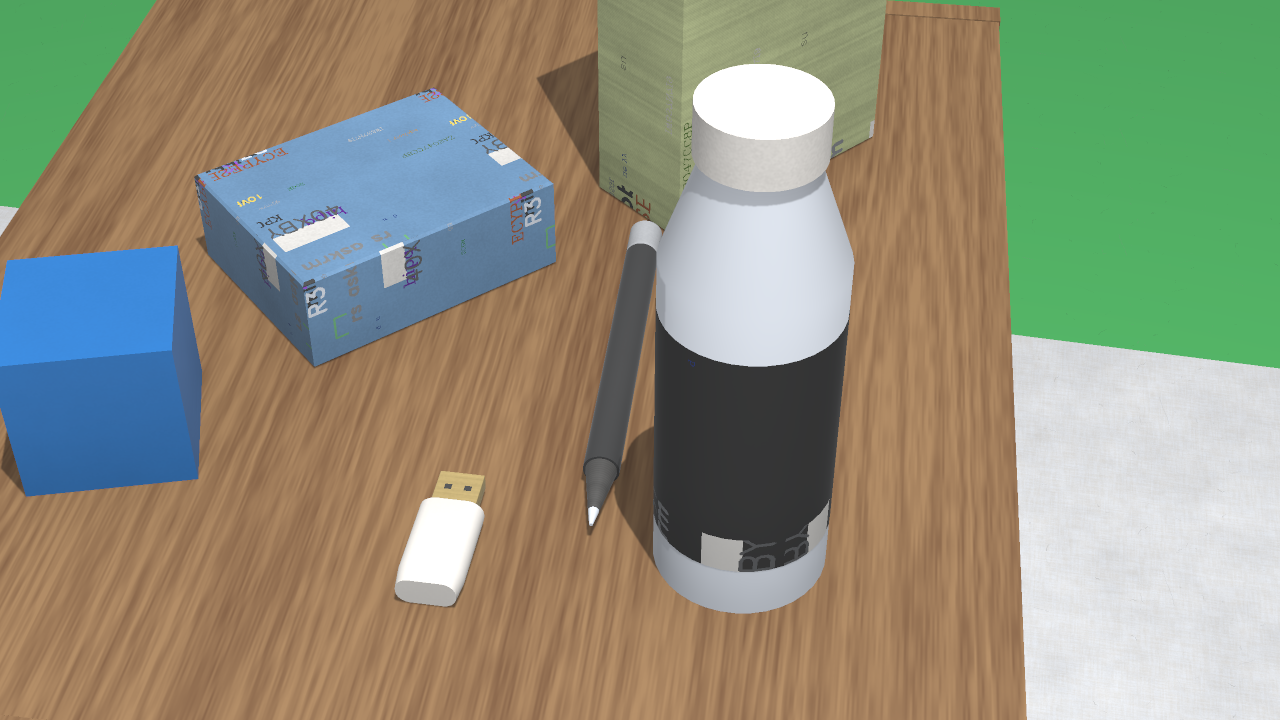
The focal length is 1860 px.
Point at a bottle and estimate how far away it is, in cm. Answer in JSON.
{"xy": [750, 345], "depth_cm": 40.6}
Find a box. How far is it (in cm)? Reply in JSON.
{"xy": [376, 223], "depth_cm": 53.5}
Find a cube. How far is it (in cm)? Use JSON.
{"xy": [99, 370], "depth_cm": 46.9}
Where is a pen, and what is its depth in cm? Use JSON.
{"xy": [620, 365], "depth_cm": 51.9}
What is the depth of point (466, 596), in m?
0.465
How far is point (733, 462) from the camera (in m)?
0.429
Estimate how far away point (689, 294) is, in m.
0.405
